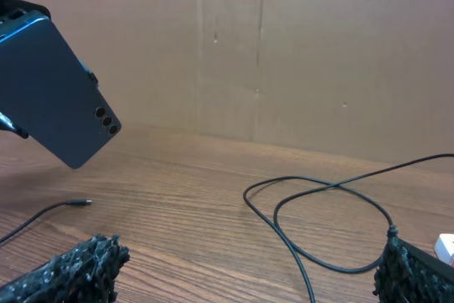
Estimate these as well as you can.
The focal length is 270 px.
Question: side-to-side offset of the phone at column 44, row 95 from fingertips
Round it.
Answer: 0.19 metres to the left

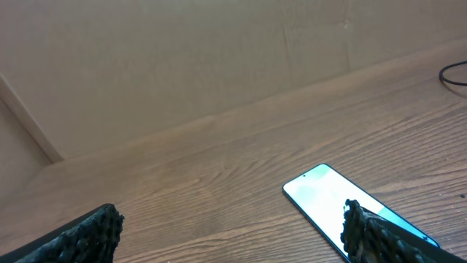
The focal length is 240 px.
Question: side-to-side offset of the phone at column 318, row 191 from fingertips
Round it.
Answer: 0.11 metres to the right

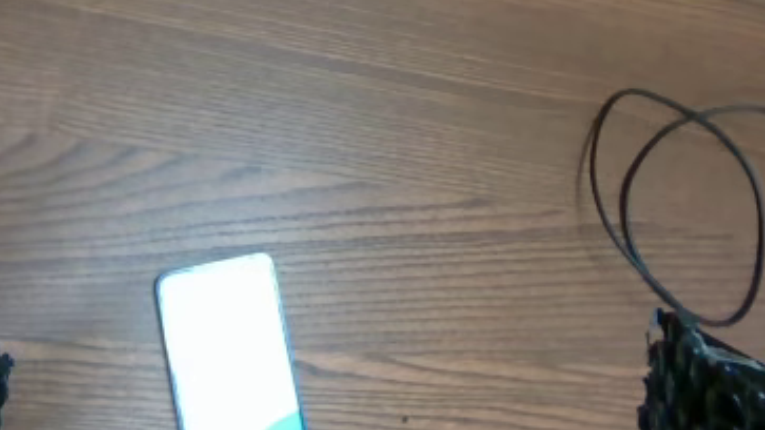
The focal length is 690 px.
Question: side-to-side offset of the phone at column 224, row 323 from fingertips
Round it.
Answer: 0.07 metres to the left

